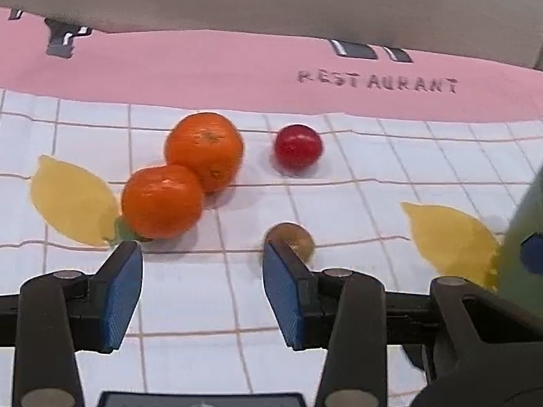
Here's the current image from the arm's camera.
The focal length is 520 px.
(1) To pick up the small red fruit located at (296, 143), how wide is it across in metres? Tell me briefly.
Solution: 0.032 m
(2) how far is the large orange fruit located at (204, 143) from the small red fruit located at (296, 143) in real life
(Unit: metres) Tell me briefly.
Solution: Around 0.072 m, point to point.
